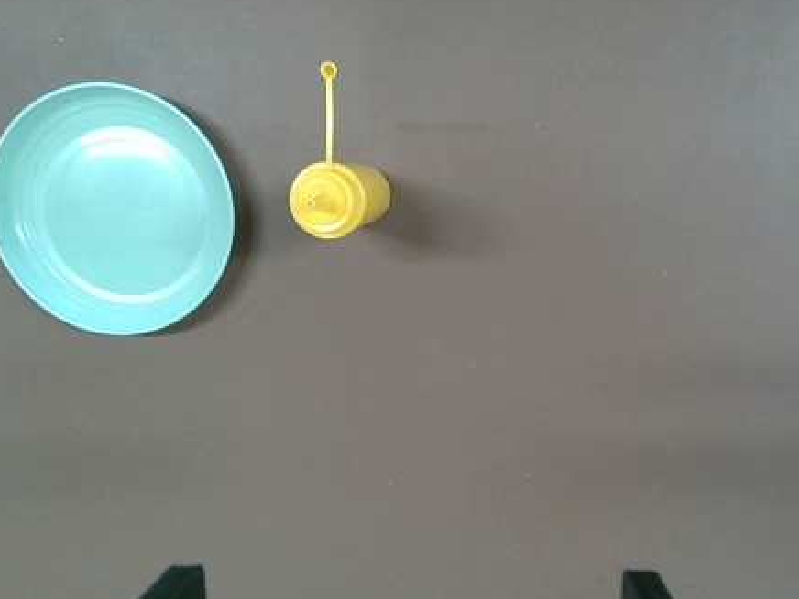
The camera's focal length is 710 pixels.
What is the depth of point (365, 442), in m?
0.619
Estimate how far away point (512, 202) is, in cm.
57.4
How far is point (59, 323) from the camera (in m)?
0.604
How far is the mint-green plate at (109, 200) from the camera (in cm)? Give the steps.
Physical size ≈ 19.9 cm
Edges: (17, 115), (203, 301)
Apparent size = √((203 - 17)² + (301 - 115)²) = 263 px
Distance from the camera = focal length × physical size / apparent size = 710 × 19.9 / 263 = 53.7 cm
